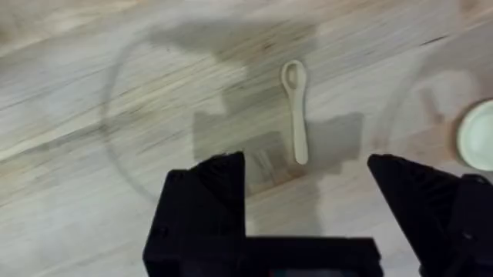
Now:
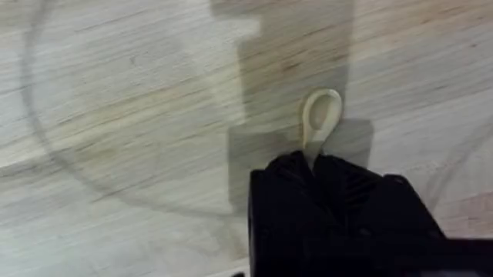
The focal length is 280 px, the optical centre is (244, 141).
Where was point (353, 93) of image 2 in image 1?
[311, 61]
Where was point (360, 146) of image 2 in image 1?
[326, 98]
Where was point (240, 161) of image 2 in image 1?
[241, 115]
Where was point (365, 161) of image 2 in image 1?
[330, 108]
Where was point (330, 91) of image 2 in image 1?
[295, 61]
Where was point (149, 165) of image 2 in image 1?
[179, 121]
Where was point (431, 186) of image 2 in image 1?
[381, 127]
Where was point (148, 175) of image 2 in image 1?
[178, 129]
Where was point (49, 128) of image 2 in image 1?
[114, 98]
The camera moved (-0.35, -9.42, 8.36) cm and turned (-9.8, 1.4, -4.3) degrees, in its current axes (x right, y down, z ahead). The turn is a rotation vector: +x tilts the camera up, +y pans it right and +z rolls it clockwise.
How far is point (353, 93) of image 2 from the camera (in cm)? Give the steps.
Same point in image 1: (311, 61)
Lens distortion: small
Without the rotation = (311, 61) rotated by (9.8, -1.4, 4.3) degrees = (316, 12)
Shift in y = 12 - 93 = -81 px
Pixels from centre = 12 - 141 = -129 px
Depth = (focal length × move down - pixels from centre × move ahead) / shift = (280 × (-9.42) - (-129) × 8.36) / (-81) = (-2637.6 - (-1078.44)) / (-81) = -1559.16 / (-81) = 19.2 cm
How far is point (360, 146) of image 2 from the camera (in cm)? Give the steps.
Same point in image 1: (326, 98)
Lens distortion: small
Without the rotation = (326, 98) rotated by (9.8, -1.4, 4.3) degrees = (327, 54)
Shift in y = 54 - 146 = -92 px
Pixels from centre = 54 - 141 = -87 px
Depth = (focal length × move down - pixels from centre × move ahead) / shift = (280 × (-9.42) - (-87) × 8.36) / (-92) = (-2637.6 - (-727.32)) / (-92) = -1910.28 / (-92) = 20.8 cm
